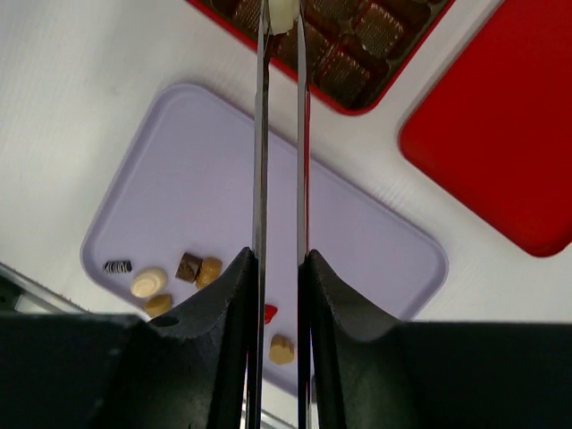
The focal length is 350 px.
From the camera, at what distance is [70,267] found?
355 mm

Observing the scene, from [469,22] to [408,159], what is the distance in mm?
115

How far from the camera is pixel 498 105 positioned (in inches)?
11.40

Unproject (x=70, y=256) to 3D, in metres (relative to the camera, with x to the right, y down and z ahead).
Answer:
(-0.220, 0.043, 0.352)

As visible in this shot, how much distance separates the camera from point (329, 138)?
30.6 cm

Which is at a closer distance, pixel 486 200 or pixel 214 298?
pixel 214 298

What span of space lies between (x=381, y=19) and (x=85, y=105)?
26.2 cm

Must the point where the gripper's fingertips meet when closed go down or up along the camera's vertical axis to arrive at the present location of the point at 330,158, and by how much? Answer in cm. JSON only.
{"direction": "up", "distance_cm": 6.7}

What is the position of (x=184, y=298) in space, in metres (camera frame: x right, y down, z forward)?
(-0.105, 0.086, 0.357)

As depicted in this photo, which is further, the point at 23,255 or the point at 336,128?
the point at 23,255

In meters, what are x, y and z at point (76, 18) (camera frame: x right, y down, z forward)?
(-0.175, -0.162, 0.287)

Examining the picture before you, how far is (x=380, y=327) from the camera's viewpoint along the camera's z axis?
0.073 metres

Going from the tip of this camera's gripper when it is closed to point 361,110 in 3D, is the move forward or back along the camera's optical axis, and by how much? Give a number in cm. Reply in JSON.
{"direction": "forward", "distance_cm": 9.6}

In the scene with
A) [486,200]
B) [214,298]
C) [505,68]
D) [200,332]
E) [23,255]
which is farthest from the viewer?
[23,255]

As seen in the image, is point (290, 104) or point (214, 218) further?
point (214, 218)

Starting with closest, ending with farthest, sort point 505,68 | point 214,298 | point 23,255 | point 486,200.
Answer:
1. point 214,298
2. point 505,68
3. point 486,200
4. point 23,255

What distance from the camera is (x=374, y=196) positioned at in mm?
318

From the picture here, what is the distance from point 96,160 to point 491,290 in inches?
15.62

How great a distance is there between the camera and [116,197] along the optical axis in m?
0.328

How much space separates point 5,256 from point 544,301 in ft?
1.783

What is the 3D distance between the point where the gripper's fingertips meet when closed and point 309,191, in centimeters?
17.4

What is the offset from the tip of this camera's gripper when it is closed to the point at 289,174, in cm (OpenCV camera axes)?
(0.4, -5.3, 16.6)

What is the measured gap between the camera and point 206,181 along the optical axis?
32.0 cm

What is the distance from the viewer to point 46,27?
0.952 feet

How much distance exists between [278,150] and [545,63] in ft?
0.747

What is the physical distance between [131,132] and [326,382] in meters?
0.299

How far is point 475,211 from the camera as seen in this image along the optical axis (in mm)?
315
